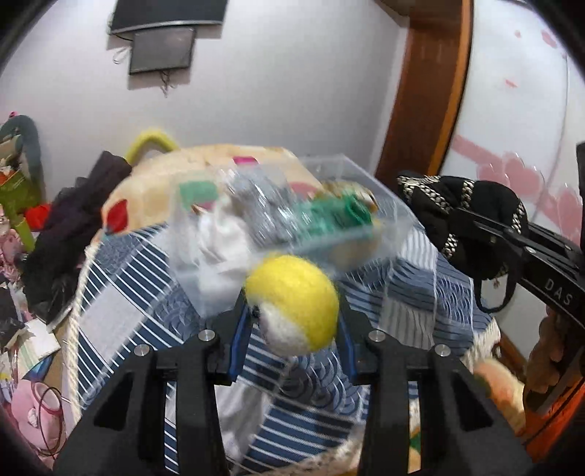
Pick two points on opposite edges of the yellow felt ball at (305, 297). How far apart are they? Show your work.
Physical size ≈ 3.4 cm
Endpoints: (260, 319), (333, 285)
Apparent size = √((333 − 260)² + (319 − 285)²) = 81 px
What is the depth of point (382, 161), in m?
2.16
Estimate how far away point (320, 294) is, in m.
0.09
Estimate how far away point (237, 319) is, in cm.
8.8
